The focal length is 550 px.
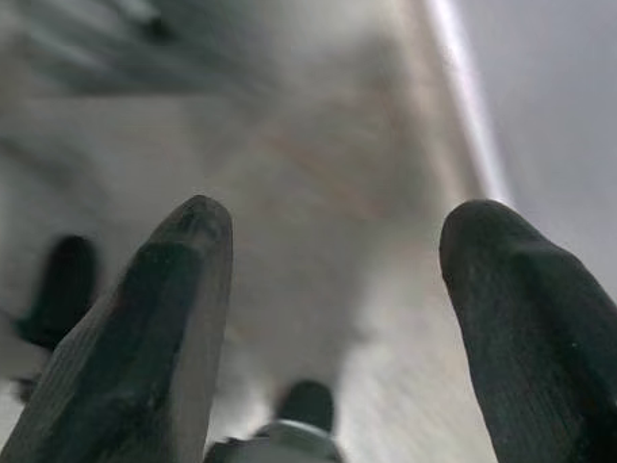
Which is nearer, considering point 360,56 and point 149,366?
point 149,366

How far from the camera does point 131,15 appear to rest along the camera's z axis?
717 mm

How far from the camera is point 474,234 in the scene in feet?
0.29

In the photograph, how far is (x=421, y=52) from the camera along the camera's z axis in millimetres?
654

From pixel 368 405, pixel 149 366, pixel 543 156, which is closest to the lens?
pixel 149 366

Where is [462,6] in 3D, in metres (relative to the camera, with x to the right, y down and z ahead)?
(0.160, -0.235, 0.561)

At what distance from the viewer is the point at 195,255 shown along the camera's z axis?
0.07 metres

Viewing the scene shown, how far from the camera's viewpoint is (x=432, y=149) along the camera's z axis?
64.8cm

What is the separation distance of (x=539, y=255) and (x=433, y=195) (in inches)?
22.84

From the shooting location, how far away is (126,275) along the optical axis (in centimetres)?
6.9

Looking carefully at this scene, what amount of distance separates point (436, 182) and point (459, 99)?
4.03 inches

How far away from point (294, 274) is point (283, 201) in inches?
3.42

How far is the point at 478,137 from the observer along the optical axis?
0.58 meters

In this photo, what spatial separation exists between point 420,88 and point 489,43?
0.13 meters

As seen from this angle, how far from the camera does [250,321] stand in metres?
0.63

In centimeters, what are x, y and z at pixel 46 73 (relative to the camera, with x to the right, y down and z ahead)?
(-35.7, -21.4, 72.1)

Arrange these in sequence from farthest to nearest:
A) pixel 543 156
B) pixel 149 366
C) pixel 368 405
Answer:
1. pixel 368 405
2. pixel 543 156
3. pixel 149 366

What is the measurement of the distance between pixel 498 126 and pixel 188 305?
1.819 feet

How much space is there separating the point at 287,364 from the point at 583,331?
1.910 ft

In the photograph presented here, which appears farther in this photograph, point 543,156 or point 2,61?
point 2,61

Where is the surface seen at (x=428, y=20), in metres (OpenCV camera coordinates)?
(0.137, -0.242, 0.620)

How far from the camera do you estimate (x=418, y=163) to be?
25.44 inches

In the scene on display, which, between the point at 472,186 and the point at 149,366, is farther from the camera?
the point at 472,186
